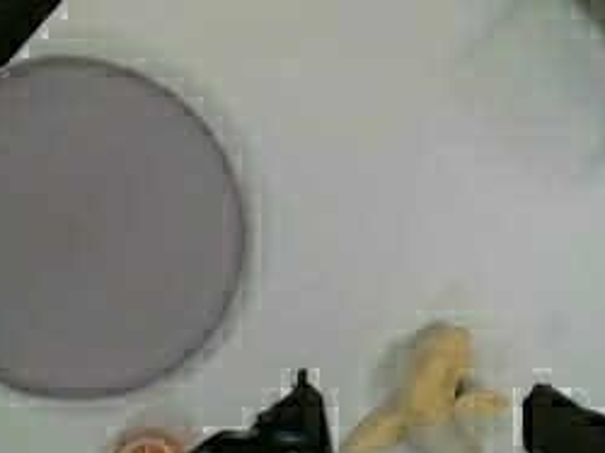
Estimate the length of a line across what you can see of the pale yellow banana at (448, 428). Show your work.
Real size ≈ 7.6 cm
Edge pixels: (400, 389), (477, 452)
Size in pixels = sqrt((477 - 400)^2 + (452 - 389)^2) = 99 px
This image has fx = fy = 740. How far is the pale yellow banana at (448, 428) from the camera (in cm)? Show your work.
Distance from the camera = focal length * real size / size in pixels = 740 * 7.6 / 99 = 56.8 cm
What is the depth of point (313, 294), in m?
0.566
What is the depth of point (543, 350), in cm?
57.3
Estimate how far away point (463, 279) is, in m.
0.573
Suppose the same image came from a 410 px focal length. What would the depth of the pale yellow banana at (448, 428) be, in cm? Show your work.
Distance from the camera = focal length * real size / size in pixels = 410 * 7.6 / 99 = 31.5 cm
